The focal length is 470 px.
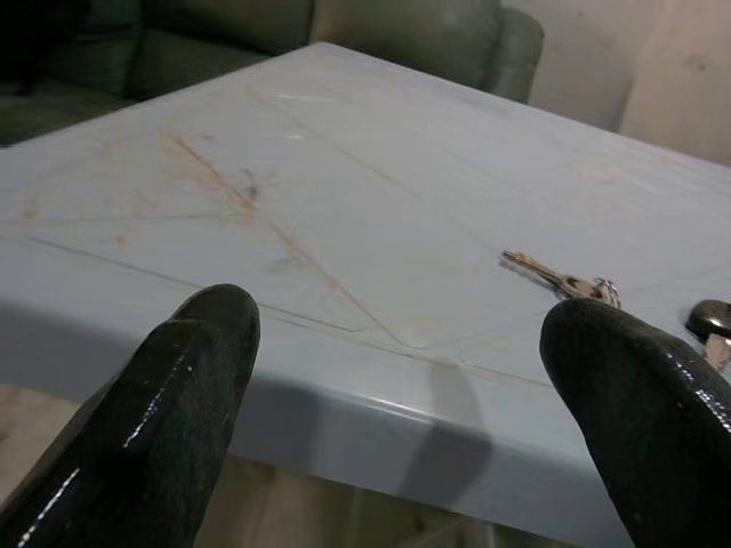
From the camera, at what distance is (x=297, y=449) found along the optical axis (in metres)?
0.159

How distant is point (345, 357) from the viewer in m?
0.162

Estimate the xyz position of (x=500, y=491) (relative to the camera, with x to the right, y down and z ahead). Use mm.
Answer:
(45, 76, 161)

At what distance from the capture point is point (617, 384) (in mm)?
78

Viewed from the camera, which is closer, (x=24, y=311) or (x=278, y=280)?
(x=24, y=311)

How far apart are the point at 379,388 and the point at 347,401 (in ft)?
0.038

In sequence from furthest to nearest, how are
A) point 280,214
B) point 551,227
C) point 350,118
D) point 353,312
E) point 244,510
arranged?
point 244,510 → point 350,118 → point 551,227 → point 280,214 → point 353,312

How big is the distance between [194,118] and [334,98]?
0.646 ft

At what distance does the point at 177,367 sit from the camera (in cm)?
6.6

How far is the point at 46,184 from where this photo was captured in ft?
0.672

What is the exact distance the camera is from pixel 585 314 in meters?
0.090

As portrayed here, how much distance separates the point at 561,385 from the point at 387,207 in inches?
7.86

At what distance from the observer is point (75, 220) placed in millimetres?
188

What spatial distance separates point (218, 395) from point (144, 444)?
22 millimetres

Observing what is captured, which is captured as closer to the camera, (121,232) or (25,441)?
(121,232)

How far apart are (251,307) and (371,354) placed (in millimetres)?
76

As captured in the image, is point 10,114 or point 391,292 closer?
point 391,292

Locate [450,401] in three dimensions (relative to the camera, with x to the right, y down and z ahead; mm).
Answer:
(27, 43, 158)

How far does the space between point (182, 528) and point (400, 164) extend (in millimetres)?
321

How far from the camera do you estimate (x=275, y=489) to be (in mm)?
869

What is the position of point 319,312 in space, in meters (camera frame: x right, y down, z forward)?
(-0.020, 0.014, 0.180)

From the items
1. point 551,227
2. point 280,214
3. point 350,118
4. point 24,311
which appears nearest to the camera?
point 24,311

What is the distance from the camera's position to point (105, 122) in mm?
279
